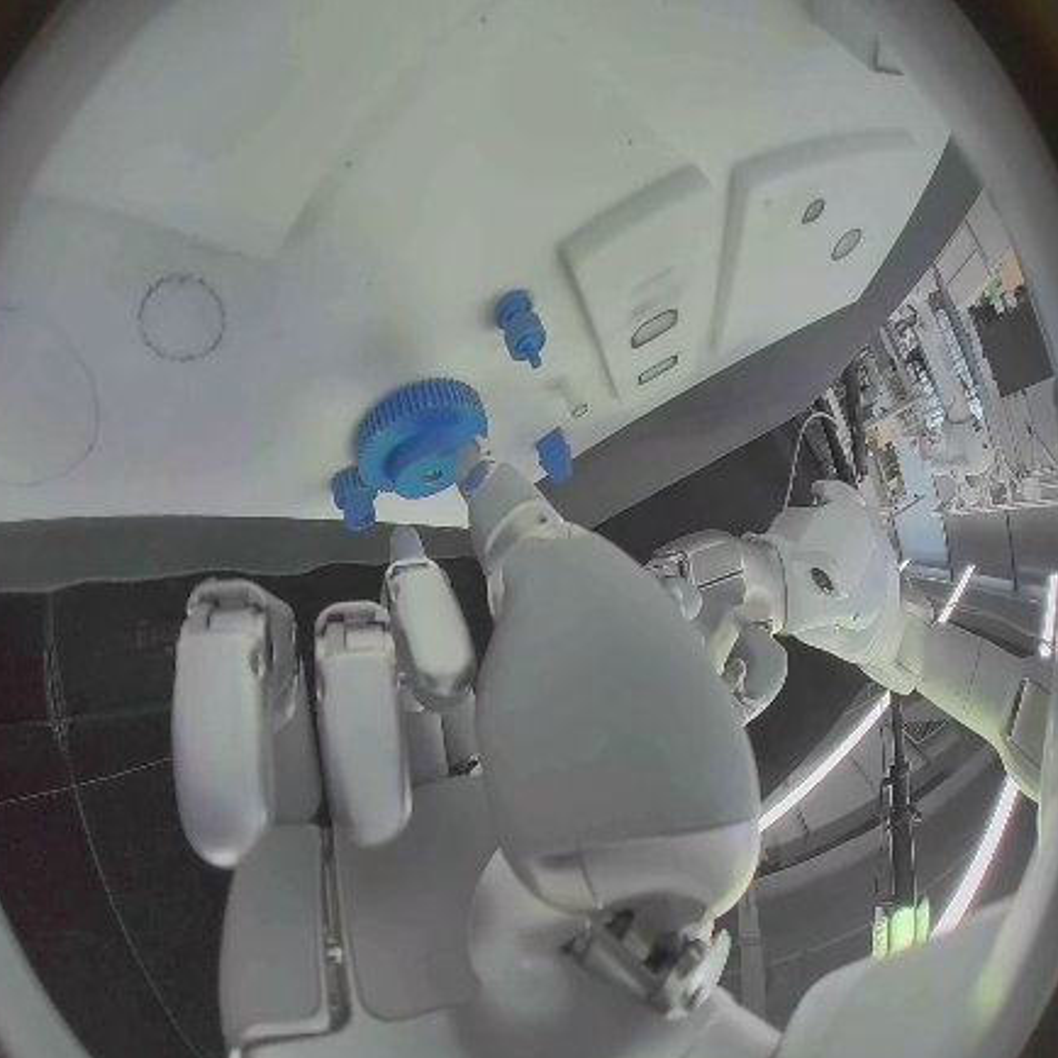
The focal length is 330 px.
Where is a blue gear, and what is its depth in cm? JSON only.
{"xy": [410, 442], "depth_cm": 12.5}
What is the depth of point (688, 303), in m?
0.117
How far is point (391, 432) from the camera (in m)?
0.119
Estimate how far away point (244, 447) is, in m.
0.099
